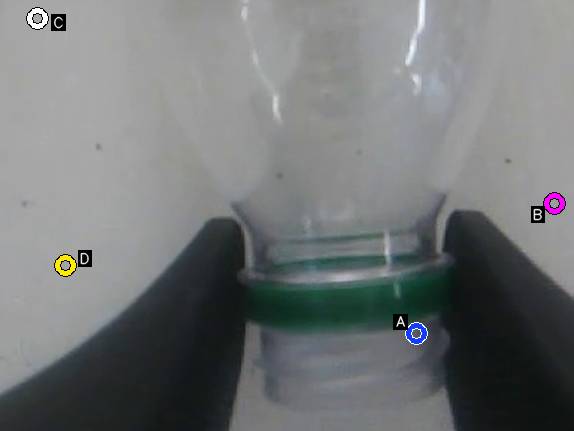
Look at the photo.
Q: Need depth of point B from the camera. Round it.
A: 14 cm
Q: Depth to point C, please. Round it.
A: 15 cm
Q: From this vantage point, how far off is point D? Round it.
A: 15 cm
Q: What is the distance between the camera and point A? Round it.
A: 11 cm
